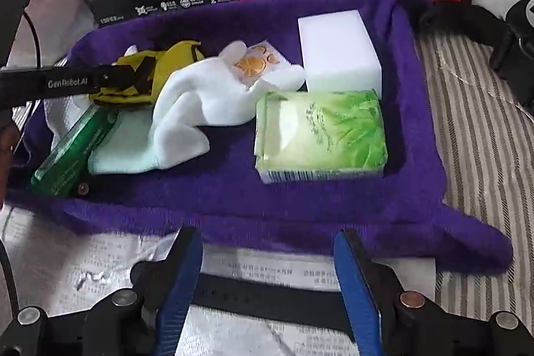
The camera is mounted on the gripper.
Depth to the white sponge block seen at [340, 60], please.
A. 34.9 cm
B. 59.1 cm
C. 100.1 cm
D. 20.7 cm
D

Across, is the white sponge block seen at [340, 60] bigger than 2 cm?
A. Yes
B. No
A

